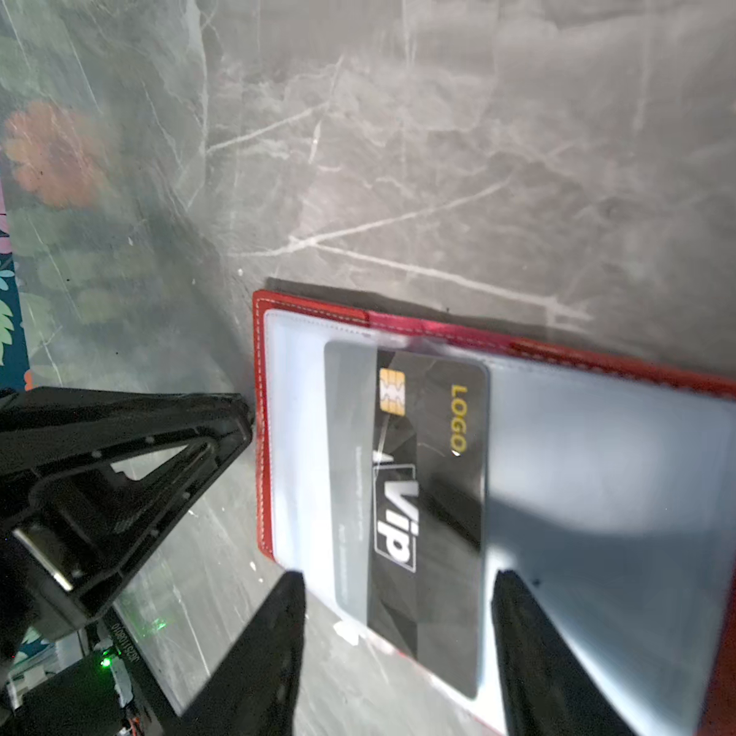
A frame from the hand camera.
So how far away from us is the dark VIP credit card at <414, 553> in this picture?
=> The dark VIP credit card at <414, 553> lies at roughly 121 mm from the camera.
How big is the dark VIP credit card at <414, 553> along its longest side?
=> The longest side of the dark VIP credit card at <414, 553> is approximately 90 mm.
